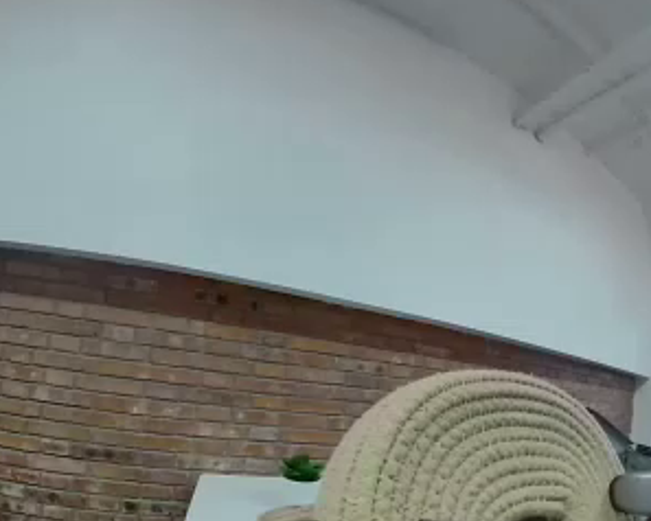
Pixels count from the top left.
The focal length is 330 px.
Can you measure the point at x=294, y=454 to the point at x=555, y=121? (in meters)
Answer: 2.342m
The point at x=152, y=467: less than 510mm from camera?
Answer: No
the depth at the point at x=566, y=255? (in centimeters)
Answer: 175.0cm
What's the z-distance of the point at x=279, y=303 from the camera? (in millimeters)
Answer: 1259mm
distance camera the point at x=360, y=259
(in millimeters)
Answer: 1269mm
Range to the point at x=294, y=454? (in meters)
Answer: 1.090m
